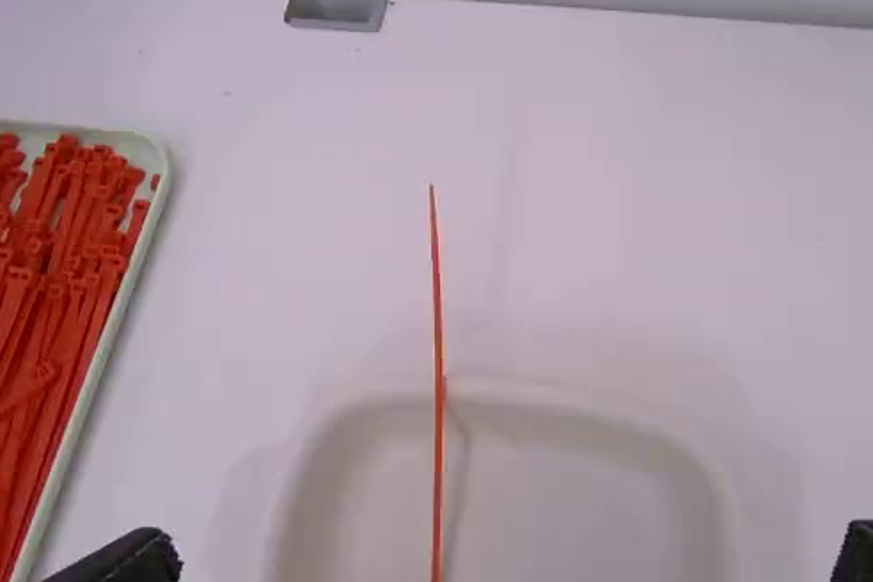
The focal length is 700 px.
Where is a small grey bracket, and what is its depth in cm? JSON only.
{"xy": [334, 9], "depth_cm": 45.0}
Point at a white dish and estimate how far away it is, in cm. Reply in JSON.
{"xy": [715, 479], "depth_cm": 28.5}
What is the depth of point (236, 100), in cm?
42.1
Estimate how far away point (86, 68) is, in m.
0.44
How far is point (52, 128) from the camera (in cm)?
40.8
